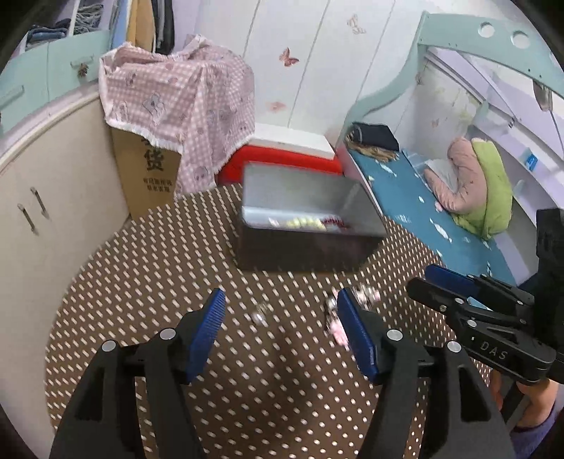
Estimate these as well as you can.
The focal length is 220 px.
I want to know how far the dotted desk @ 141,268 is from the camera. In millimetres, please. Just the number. 188
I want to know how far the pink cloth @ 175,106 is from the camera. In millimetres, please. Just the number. 559
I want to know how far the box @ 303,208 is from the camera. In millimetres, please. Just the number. 285
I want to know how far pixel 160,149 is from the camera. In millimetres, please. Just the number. 729
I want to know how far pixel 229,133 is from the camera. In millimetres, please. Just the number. 1012
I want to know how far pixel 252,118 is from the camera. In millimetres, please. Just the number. 1146
